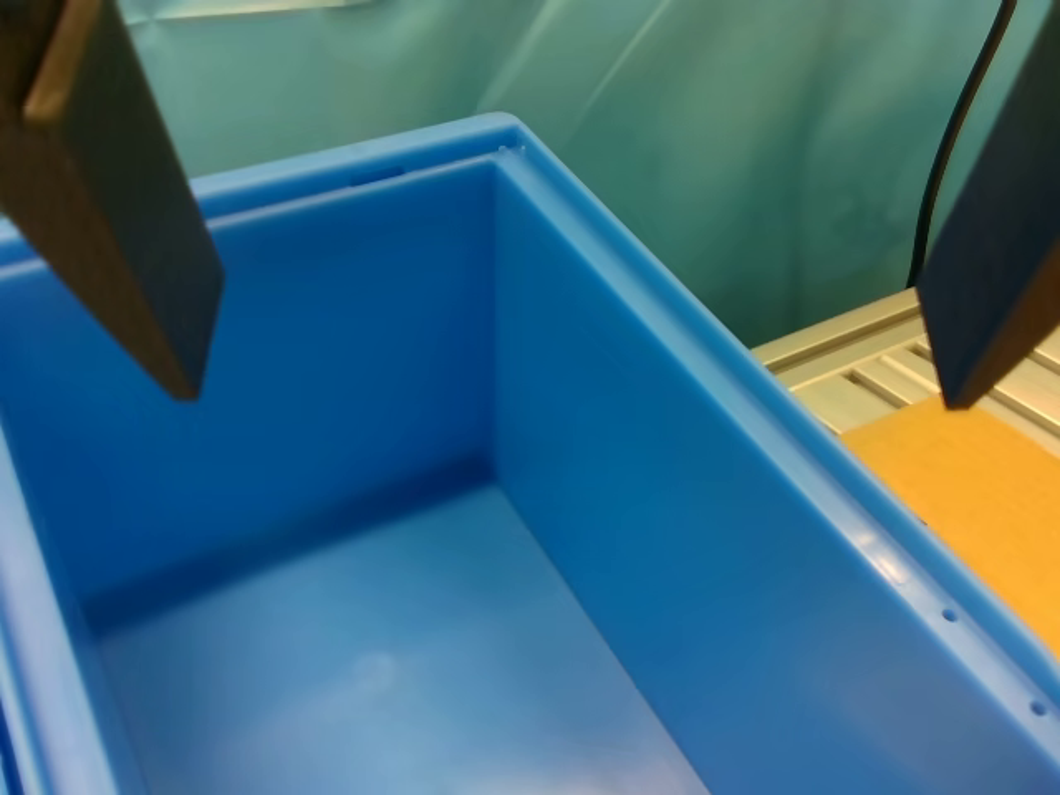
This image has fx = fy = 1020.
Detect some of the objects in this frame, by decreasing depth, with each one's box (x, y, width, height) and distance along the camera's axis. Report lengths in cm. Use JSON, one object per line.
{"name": "teal curtain", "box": [124, 0, 926, 344], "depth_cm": 56.5}
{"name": "orange cardboard sheet", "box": [843, 399, 217, 257], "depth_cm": 39.6}
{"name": "blue plastic bin", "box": [0, 116, 1060, 679], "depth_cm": 34.4}

